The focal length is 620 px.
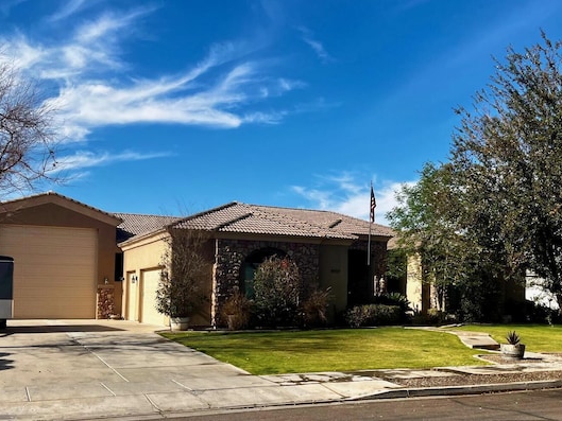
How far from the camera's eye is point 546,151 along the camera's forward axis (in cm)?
1361

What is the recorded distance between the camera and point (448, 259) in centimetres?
1545

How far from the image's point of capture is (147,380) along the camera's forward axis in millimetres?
12726

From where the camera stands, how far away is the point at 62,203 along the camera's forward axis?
29.3 m

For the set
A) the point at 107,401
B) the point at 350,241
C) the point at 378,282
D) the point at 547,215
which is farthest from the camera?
the point at 378,282

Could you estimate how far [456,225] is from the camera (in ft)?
49.3

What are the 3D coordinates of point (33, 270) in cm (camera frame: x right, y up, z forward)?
(-1165, -285, 2878)

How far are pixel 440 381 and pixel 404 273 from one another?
61.8 ft

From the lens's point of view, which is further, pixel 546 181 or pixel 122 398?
pixel 546 181

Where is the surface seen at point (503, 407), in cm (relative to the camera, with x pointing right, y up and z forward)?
(381, -340, 1078)

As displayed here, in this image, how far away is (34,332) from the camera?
70.5 ft

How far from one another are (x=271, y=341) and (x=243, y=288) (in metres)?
5.22

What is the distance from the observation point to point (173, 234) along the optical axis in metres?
23.0

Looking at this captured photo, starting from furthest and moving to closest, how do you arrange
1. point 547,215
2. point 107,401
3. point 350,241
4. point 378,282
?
point 378,282
point 350,241
point 547,215
point 107,401

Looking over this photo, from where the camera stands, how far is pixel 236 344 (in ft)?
60.1

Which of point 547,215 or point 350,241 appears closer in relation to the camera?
point 547,215

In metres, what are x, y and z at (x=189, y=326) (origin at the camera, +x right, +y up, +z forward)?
(-3.40, -4.31, 22.93)

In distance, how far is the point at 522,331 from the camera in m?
25.8

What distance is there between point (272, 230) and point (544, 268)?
1212cm

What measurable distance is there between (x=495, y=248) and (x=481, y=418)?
5.58 meters

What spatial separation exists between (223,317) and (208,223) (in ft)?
12.4

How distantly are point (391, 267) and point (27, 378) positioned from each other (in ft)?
71.1

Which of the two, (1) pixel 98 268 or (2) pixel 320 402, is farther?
(1) pixel 98 268
